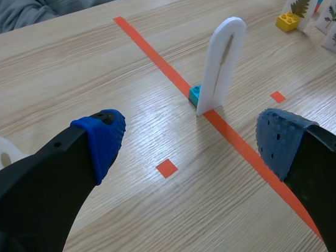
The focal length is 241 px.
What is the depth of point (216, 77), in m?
0.304
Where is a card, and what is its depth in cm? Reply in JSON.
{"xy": [221, 62], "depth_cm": 28.6}
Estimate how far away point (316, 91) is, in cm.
39.8
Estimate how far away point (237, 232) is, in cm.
26.1
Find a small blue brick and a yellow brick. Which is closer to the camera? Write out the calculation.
Small blue brick: at (194, 93), depth ~ 35.4 cm
Yellow brick: at (288, 20), depth ~ 48.6 cm
Compare the depths: 35.4 < 48.6
Closer: small blue brick
